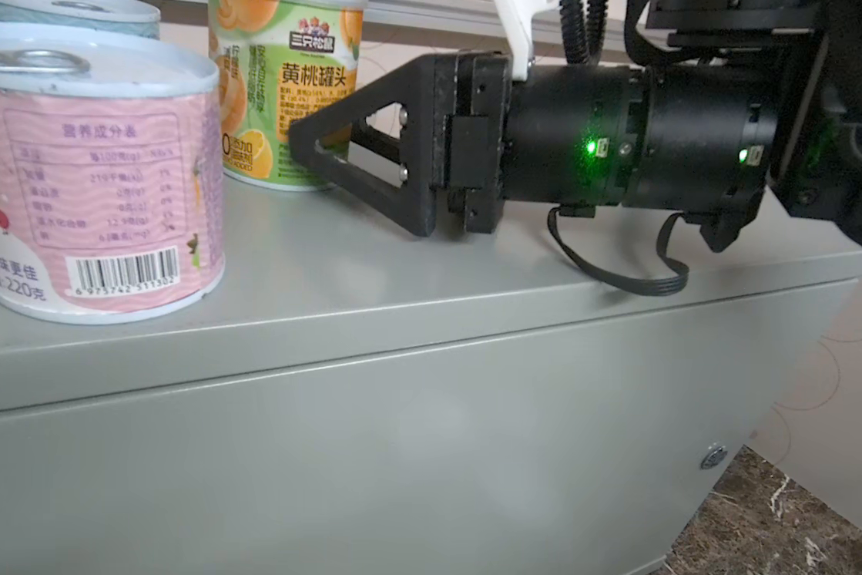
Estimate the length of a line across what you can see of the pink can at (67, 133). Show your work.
Real size ≈ 9.1 cm
Edge pixels: (63, 26), (75, 323)
Apparent size = √((75 − 63)² + (323 − 26)²) = 297 px
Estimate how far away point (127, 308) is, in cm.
15.6
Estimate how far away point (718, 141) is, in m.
0.196
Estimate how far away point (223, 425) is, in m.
0.188
